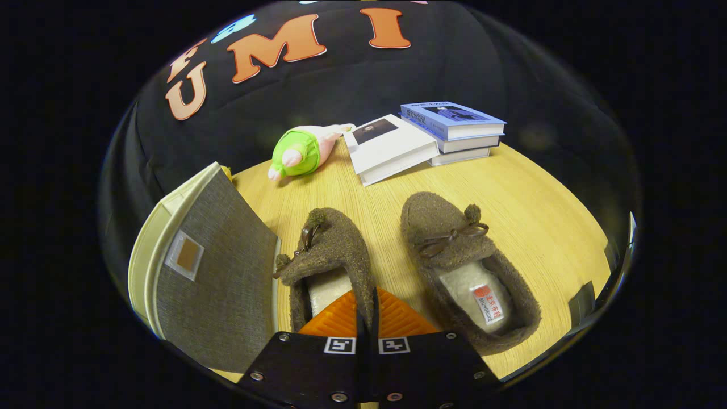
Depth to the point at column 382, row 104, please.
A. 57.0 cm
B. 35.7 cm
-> A. 57.0 cm
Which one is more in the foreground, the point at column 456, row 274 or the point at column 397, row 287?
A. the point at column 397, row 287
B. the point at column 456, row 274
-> B. the point at column 456, row 274
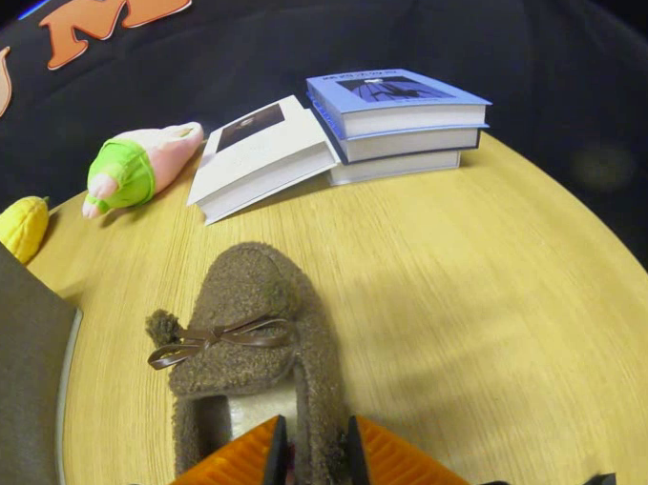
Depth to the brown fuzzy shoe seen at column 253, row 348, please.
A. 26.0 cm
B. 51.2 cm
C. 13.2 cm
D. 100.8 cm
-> C. 13.2 cm
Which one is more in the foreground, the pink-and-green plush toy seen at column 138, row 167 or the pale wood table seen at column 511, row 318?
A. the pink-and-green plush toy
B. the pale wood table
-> B. the pale wood table
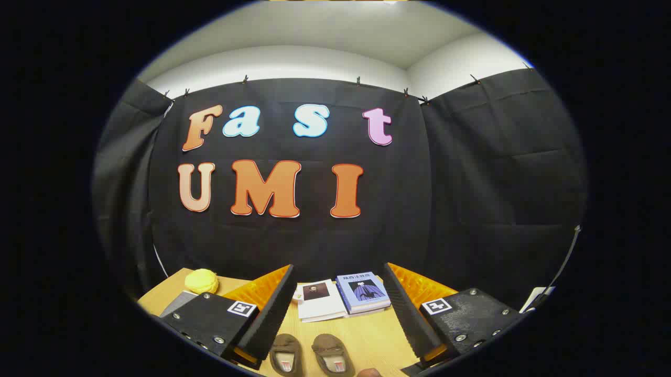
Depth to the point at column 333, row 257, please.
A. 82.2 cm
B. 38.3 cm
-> A. 82.2 cm
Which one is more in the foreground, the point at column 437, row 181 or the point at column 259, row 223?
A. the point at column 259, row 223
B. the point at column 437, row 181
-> A. the point at column 259, row 223
